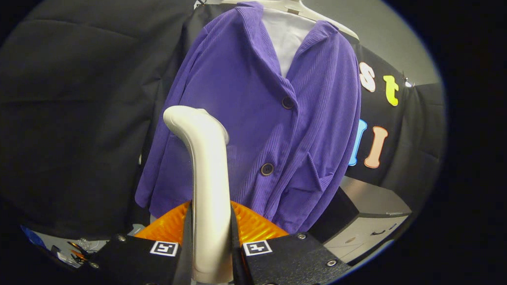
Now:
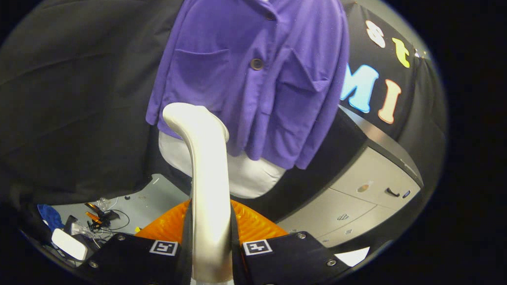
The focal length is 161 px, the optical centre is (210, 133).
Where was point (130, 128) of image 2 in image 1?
[112, 182]
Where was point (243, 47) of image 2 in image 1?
[254, 143]
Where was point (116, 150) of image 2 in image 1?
[97, 201]
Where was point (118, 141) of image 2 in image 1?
[99, 194]
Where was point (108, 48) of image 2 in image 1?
[93, 94]
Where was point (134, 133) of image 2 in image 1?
[115, 187]
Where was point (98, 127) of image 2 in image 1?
[79, 178]
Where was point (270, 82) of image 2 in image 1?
[279, 187]
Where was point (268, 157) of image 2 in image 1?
hidden
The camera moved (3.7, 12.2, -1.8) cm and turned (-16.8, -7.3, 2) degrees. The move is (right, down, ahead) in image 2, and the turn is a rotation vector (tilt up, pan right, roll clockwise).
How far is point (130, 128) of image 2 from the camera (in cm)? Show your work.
In image 1: (112, 182)
Lens distortion: too large to triangulate
Depth by eye: about 82.7 cm
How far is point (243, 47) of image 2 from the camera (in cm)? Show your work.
In image 1: (254, 143)
Lens distortion: too large to triangulate
Depth by eye: about 24.2 cm
